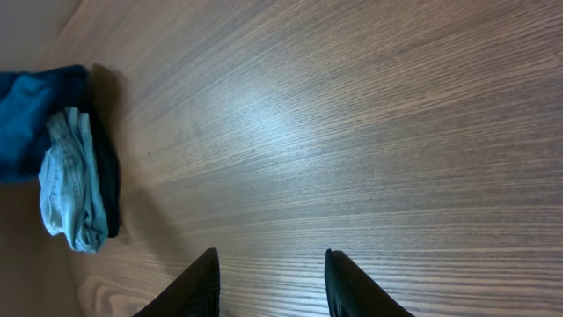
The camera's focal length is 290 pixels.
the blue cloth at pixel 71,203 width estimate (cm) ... 10.7
